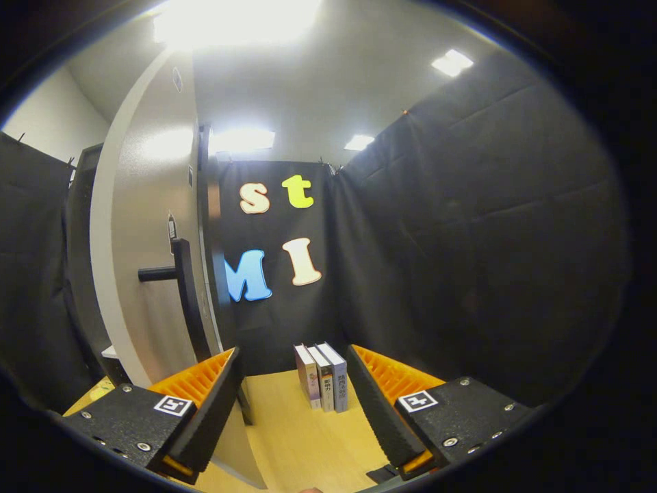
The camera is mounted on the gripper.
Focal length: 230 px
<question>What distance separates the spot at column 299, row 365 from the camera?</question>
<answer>227 mm</answer>
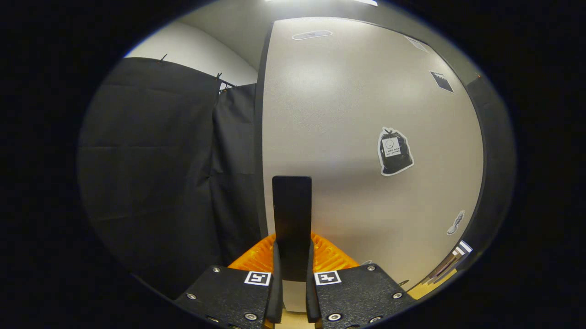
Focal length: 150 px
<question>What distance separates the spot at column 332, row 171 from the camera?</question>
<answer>133 mm</answer>
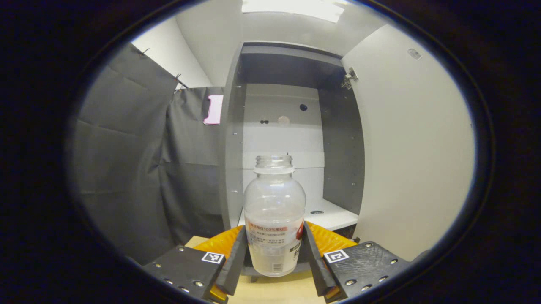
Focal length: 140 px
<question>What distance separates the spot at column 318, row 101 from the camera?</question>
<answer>610 mm</answer>
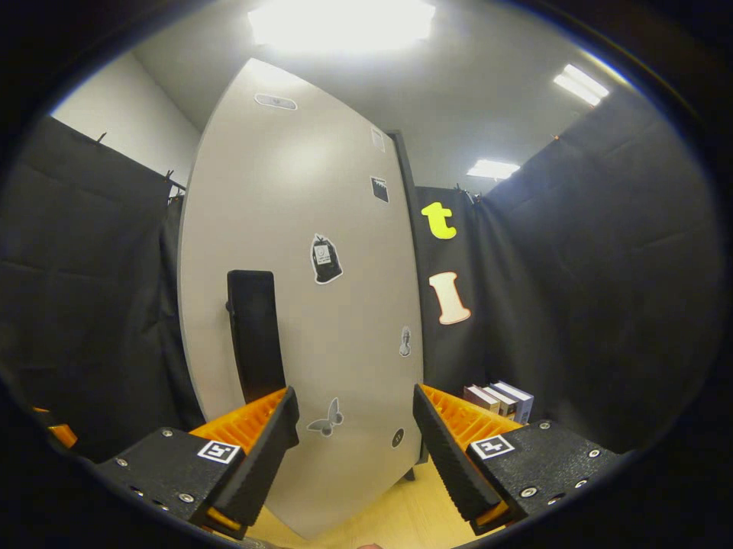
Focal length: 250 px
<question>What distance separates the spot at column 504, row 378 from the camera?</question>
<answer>352 mm</answer>
